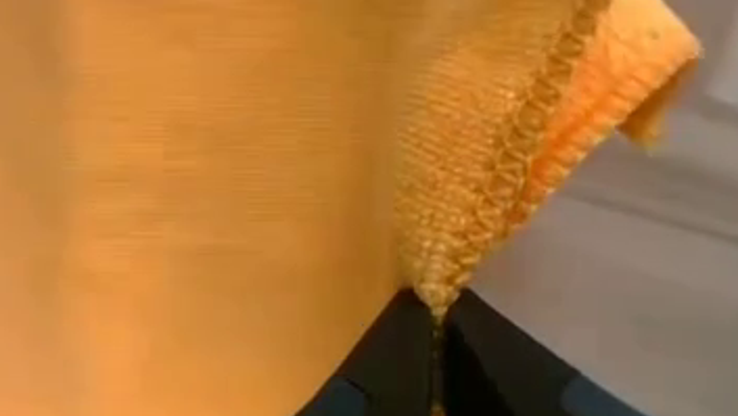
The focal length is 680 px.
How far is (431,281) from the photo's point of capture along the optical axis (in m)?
0.10

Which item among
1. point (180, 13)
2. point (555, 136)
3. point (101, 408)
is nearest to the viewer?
point (555, 136)

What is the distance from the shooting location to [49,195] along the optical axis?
0.575 ft

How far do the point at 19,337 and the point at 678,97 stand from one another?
0.18m

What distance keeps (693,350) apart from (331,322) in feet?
0.30

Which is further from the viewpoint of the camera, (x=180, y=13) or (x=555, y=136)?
(x=180, y=13)

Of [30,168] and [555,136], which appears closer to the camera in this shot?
[555,136]

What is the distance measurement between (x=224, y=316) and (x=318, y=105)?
6.1 cm

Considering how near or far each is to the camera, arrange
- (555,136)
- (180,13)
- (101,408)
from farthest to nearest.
(101,408)
(180,13)
(555,136)

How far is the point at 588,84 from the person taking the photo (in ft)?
0.37

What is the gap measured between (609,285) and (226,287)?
0.10 m

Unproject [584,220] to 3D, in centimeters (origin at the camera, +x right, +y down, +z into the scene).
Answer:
(5.3, 0.3, 16.8)

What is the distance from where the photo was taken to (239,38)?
0.16 meters

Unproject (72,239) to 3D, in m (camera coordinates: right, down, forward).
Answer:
(-0.077, 0.008, 0.177)

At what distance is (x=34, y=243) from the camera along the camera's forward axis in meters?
0.18

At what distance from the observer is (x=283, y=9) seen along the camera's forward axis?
6.37 inches

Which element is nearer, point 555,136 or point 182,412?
point 555,136

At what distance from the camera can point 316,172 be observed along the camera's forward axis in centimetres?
16.8

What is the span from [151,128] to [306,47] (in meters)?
0.04

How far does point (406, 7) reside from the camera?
0.518ft

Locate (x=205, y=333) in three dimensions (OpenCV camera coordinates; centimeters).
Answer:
(-4.3, 3.3, 17.9)

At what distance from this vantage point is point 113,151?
17.1cm

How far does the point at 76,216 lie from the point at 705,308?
16.2 centimetres
